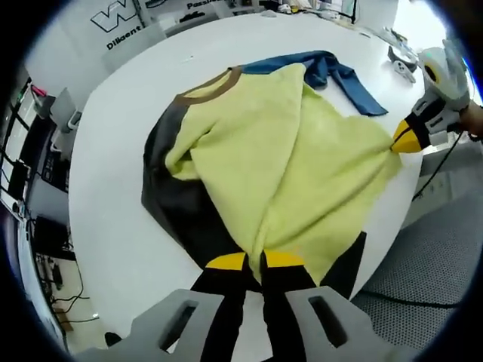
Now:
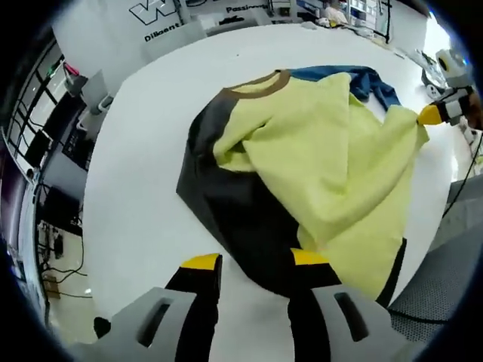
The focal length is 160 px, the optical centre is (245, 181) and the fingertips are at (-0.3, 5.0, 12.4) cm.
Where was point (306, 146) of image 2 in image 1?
[249, 150]
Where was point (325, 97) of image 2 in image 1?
[274, 93]
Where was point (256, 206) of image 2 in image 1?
[204, 212]
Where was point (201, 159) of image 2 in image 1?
[155, 173]
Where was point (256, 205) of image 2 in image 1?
[204, 212]
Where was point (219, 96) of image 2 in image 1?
[172, 105]
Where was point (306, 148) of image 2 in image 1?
[249, 151]
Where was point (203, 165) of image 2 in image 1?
[157, 178]
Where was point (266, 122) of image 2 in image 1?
[211, 128]
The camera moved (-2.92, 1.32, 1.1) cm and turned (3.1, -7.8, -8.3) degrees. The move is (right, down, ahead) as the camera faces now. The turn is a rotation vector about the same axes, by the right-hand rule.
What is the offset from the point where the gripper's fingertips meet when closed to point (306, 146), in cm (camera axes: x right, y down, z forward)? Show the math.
Same point in image 1: (249, 150)
Lens distortion: too large to triangulate
Estimated depth ≈ 16.0 cm
Right of the camera ≈ 6.6 cm
Down from the camera ≈ -3.7 cm
From the fingertips = (right, down, depth) − fingertips = (6.6, -3.7, 16.0) − (-0.3, 5.0, 12.4) = (6.9, -8.7, 3.6) cm
Between the fingers? no
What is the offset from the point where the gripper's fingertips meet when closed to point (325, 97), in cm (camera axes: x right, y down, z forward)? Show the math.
Same point in image 1: (274, 93)
Lens distortion: too large to triangulate
Estimated depth ≈ 17.6 cm
Right of the camera ≈ 10.9 cm
Down from the camera ≈ -11.3 cm
From the fingertips = (right, down, depth) − fingertips = (10.9, -11.3, 17.6) − (-0.3, 5.0, 12.4) = (11.2, -16.3, 5.2) cm
Between the fingers? no
